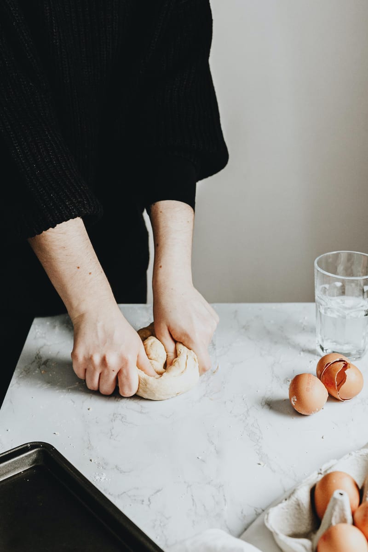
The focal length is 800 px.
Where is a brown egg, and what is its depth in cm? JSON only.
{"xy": [334, 485], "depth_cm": 76.1}
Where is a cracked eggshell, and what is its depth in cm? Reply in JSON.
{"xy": [307, 394], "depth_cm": 90.3}
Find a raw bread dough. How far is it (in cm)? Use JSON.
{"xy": [170, 376], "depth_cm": 94.7}
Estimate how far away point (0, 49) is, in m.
0.939
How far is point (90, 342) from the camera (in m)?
0.960
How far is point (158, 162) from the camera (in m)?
1.123
